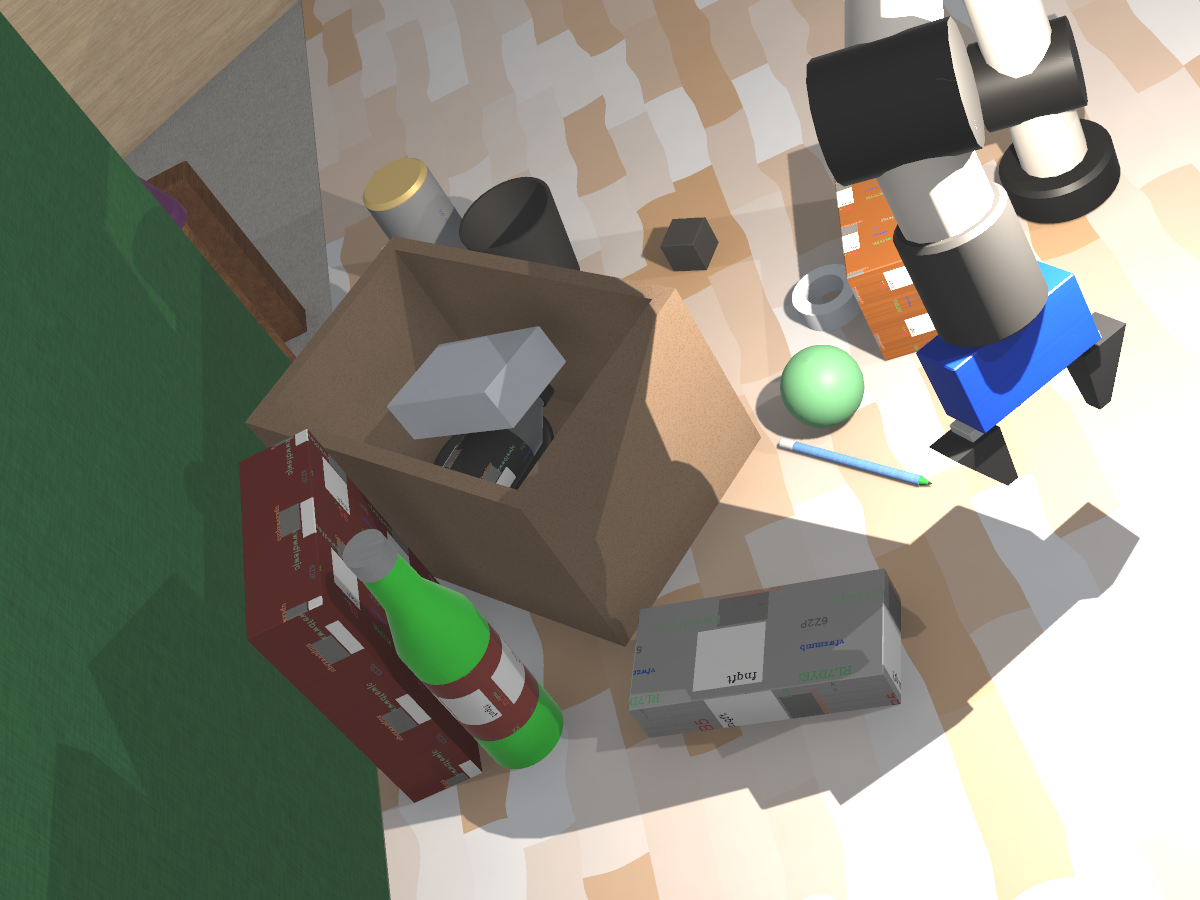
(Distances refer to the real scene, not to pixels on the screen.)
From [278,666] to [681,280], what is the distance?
541 mm

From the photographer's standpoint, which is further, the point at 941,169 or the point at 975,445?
the point at 975,445

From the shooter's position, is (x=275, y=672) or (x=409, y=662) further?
(x=275, y=672)

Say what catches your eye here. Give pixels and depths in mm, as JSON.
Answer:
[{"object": "box", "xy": [768, 655], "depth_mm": 1154}]

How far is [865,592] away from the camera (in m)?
1.153

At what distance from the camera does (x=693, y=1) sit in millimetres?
1760

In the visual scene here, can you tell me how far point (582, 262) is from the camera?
5.149 feet

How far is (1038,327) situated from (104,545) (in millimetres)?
1139

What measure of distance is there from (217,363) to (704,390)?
3.898ft

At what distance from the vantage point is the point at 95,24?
3560 mm

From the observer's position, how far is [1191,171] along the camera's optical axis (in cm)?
131.9

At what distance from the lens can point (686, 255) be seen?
1.481 m

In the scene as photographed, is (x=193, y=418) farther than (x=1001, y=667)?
Yes

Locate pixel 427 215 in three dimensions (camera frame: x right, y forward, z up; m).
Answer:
(-0.154, 1.556, 0.210)

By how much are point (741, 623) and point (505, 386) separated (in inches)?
10.26

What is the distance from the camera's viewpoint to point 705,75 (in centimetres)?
167.0

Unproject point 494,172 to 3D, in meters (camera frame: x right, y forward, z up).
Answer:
(-0.104, 1.720, 0.275)

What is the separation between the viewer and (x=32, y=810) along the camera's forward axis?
4.799ft
